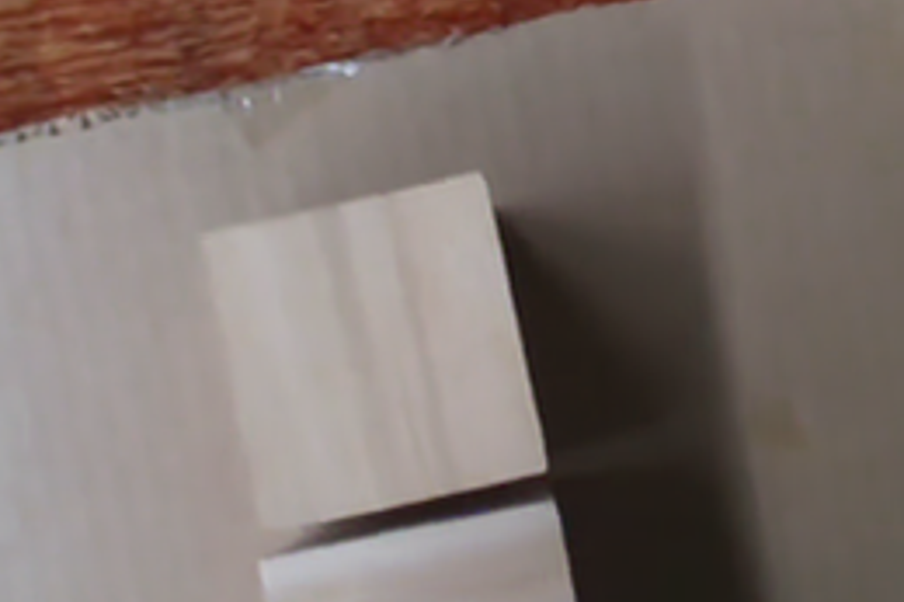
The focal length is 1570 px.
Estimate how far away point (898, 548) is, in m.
0.370
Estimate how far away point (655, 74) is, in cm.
36.9
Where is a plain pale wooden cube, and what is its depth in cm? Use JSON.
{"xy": [432, 593], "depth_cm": 30.9}
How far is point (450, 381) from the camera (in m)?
0.308
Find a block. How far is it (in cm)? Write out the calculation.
Pixel: (363, 297)
Opposite edges: (341, 206), (406, 502)
Size in pixels = √((406 - 341)² + (502 - 206)²) = 303 px
True size ≈ 5.9 cm
Distance from the camera = focal length · true size / size in pixels = 1570 · 5.9 / 303 = 30.6 cm
